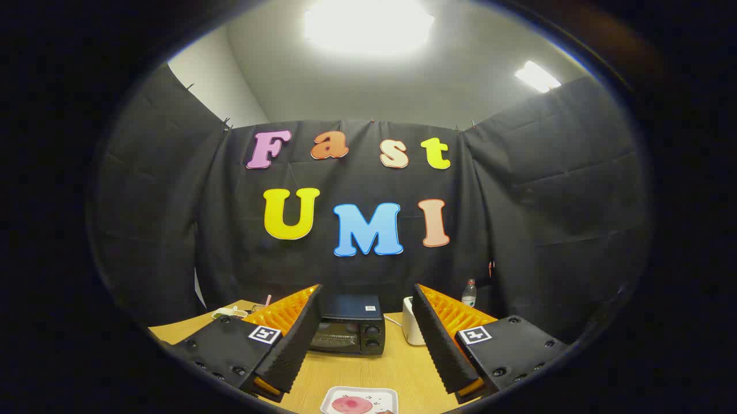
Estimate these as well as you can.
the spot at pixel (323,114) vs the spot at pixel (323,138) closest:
the spot at pixel (323,138)
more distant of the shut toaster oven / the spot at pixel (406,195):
the spot at pixel (406,195)
